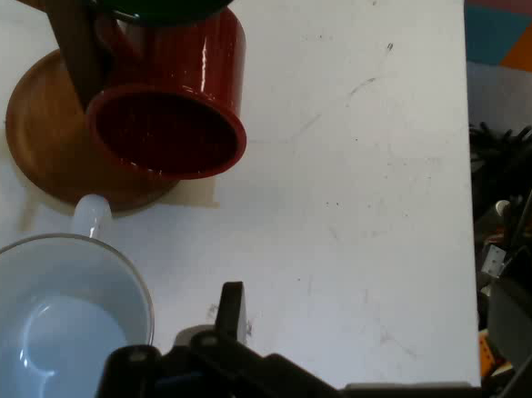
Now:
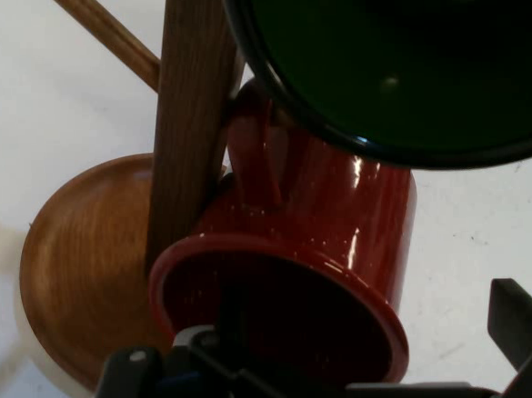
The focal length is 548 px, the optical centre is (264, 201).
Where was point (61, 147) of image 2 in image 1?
[0, 61]
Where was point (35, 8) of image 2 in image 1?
out of view
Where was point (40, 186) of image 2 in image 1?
out of view
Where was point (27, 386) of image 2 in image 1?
[45, 218]
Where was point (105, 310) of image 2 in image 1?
[75, 161]
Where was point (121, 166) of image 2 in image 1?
[48, 62]
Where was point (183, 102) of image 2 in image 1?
[61, 16]
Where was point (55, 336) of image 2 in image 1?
[49, 184]
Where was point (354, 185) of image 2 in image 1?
[187, 34]
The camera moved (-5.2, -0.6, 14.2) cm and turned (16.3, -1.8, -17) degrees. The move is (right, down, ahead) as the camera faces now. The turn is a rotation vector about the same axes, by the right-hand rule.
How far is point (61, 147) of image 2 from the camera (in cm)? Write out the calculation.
In image 1: (0, 61)
Lens distortion: small
Without the rotation = (0, 61) rotated by (-16.3, 1.8, 17) degrees = (60, 155)
Shift in y = 155 - 147 = 8 px, too small to triangulate
Depth ≈ 34.3 cm
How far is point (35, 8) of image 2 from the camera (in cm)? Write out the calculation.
In image 1: out of view, so can't triangulate
Depth ≈ 41.3 cm
